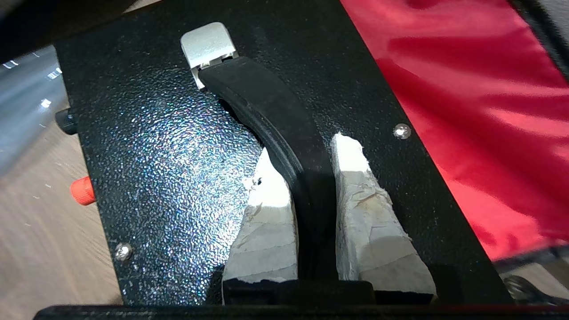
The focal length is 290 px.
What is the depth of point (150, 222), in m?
0.143
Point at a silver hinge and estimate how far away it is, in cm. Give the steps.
Location: (206, 44)
Opposite edges: (189, 63), (233, 45)
Size in pixels = sqrt((233 - 189)^2 + (63 - 45)^2) = 48 px
True size: about 2.7 cm
Distance = focal length * true size / size in pixels = 290 * 2.7 / 48 = 16.3 cm
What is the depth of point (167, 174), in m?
0.150
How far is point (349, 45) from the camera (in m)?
0.169
